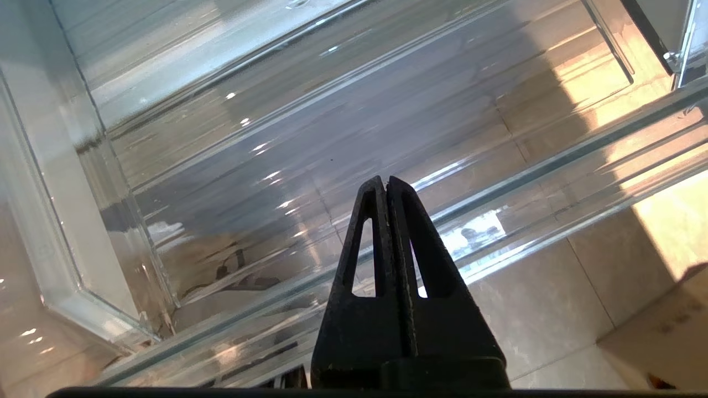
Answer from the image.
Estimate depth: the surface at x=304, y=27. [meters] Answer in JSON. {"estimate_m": 0.331}
